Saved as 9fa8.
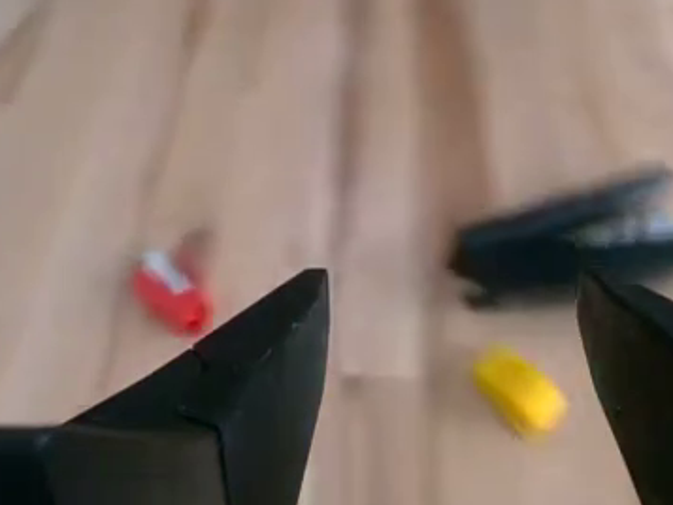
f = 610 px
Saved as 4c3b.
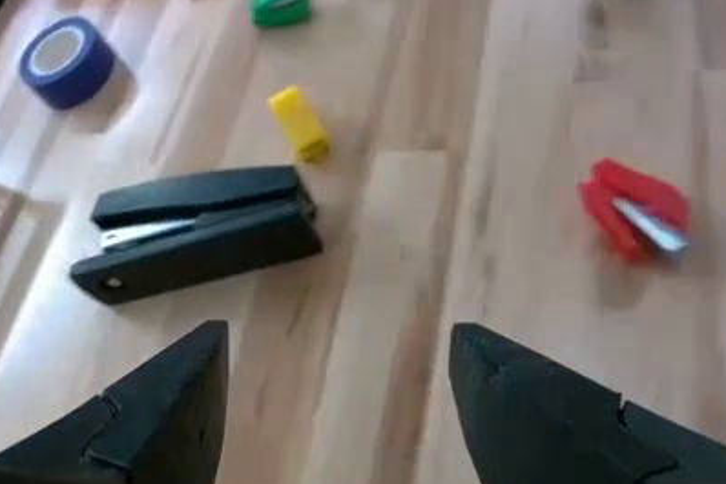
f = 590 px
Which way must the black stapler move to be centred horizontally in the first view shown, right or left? left
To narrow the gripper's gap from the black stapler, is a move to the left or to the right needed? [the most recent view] left
